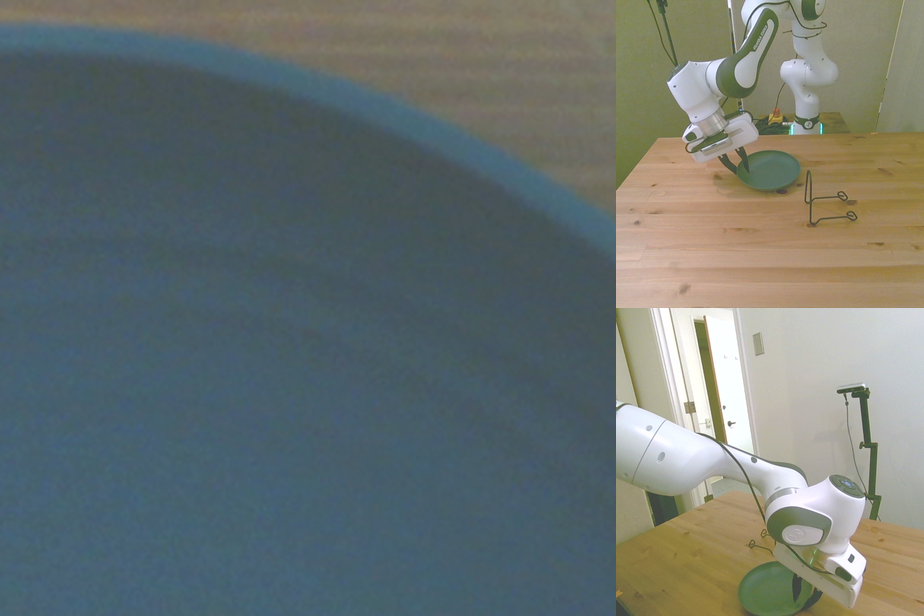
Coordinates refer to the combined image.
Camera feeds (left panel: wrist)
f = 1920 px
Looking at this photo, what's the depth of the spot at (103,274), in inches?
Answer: The depth is 6.9 inches.
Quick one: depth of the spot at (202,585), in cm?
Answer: The spot at (202,585) sits about 17.3 centimeters away.
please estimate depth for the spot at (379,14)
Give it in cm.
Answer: 17.6 centimeters or so.
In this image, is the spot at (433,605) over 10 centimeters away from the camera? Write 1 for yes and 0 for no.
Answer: 1
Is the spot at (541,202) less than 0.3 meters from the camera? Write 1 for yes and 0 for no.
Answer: 1
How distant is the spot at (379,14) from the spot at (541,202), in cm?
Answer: Roughly 3.5 centimeters.
